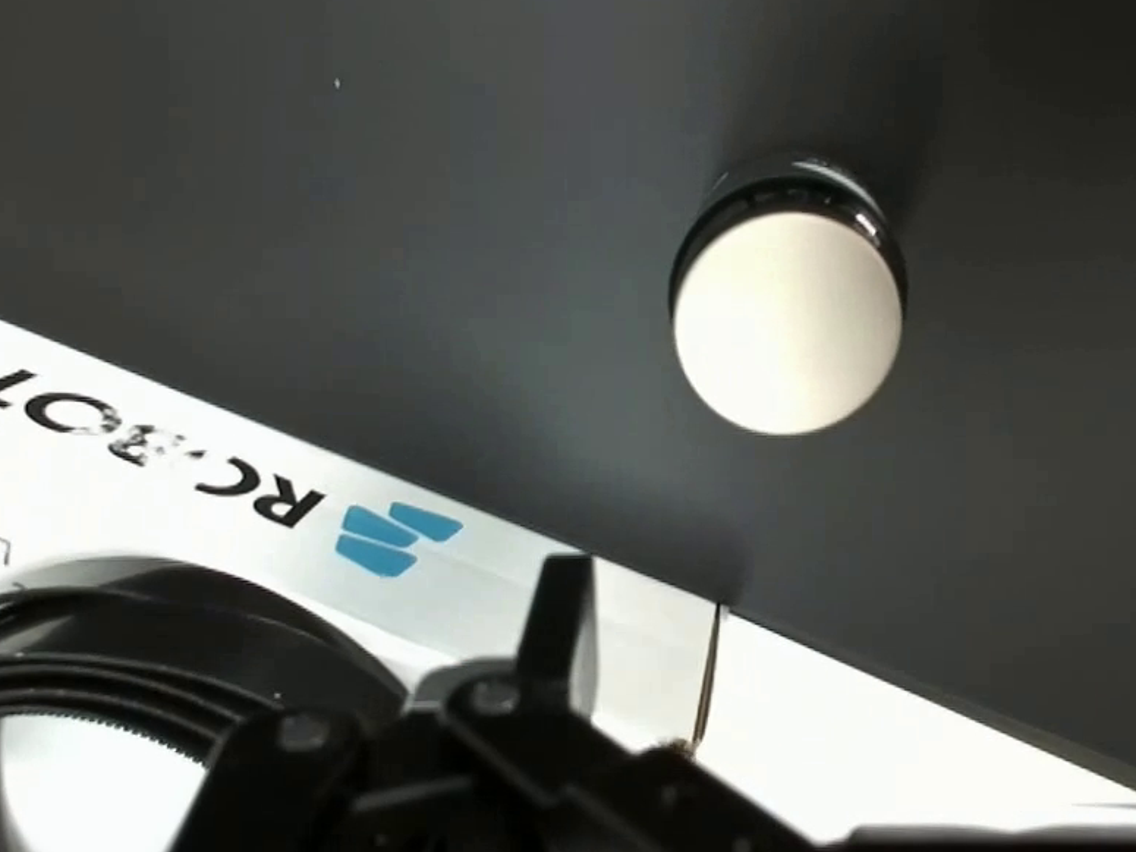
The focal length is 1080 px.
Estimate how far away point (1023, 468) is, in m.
0.389
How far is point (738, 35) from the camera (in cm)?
34.0
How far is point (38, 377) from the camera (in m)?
0.377
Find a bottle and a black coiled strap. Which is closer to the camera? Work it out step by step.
Bottle: at (789, 323), depth ≈ 25.6 cm
Black coiled strap: at (129, 706), depth ≈ 28.3 cm
Compare the depths: 25.6 < 28.3
Closer to the camera: bottle
